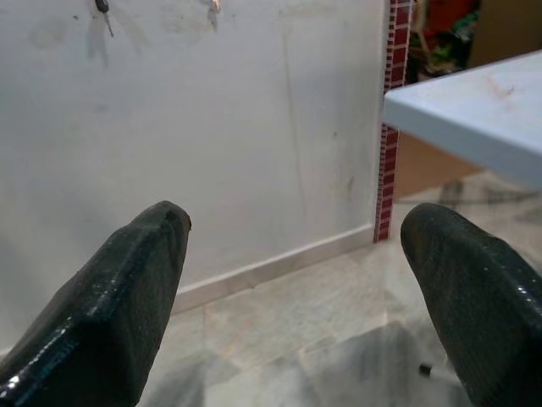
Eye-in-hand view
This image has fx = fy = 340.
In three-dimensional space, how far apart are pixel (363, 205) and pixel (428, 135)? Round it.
about 77 cm
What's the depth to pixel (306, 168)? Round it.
about 105 cm
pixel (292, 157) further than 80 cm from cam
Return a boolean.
true
